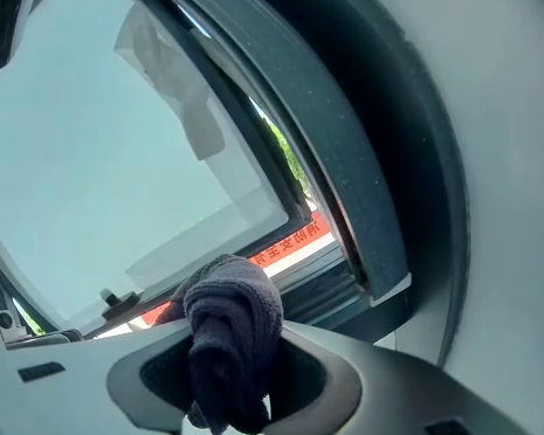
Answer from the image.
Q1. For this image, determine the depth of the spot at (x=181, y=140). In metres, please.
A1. The spot at (x=181, y=140) is at a depth of 0.230 metres.

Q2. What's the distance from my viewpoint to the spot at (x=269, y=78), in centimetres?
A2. The spot at (x=269, y=78) sits 7.1 centimetres from the camera.

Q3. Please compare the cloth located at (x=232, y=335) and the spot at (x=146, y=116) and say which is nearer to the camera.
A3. Out of the cloth located at (x=232, y=335) and the spot at (x=146, y=116), closest to the camera is the cloth located at (x=232, y=335).

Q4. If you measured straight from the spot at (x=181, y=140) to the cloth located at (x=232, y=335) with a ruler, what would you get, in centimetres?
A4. A straight line from the spot at (x=181, y=140) to the cloth located at (x=232, y=335) would be 25.9 centimetres long.

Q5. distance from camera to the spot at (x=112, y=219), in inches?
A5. Measured from the camera, the spot at (x=112, y=219) is 9.2 inches away.

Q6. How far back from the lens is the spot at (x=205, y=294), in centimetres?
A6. Relative to the camera, the spot at (x=205, y=294) sits at a depth of 7.2 centimetres.

